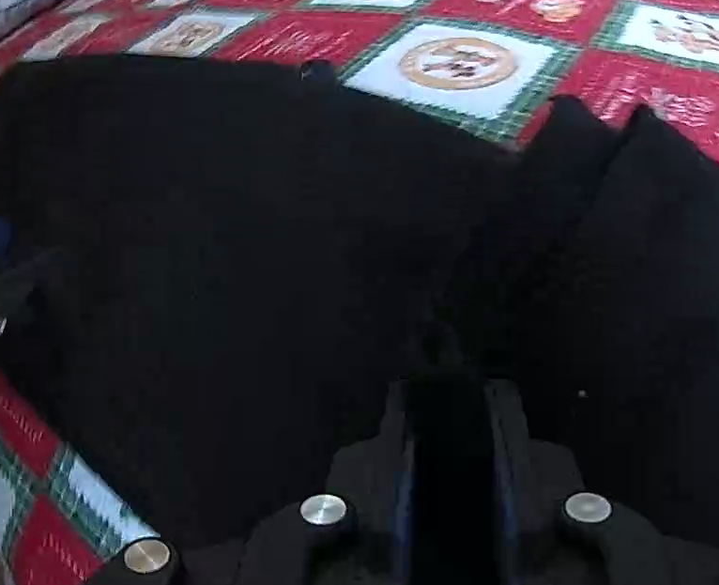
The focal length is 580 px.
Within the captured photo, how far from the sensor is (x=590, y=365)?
122 mm

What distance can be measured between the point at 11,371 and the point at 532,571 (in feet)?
0.661

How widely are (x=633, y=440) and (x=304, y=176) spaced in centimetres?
12.4

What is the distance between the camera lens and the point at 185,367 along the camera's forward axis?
162 mm

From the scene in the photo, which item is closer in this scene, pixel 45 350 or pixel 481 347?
pixel 481 347

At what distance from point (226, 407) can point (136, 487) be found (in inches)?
1.51

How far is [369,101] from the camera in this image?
189 millimetres

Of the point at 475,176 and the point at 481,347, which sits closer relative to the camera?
the point at 481,347

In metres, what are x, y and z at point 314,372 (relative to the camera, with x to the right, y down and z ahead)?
(-0.012, 0.021, 0.150)

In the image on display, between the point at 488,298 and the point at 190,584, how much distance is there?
3.79 inches

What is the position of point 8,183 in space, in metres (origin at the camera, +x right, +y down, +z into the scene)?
(-0.178, -0.049, 0.248)

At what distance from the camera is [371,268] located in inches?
6.25

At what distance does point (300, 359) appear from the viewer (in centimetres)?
15.2

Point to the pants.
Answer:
(588,183)

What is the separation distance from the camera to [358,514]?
80mm

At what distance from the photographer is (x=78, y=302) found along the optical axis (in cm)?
18.7

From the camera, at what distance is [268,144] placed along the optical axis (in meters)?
0.192
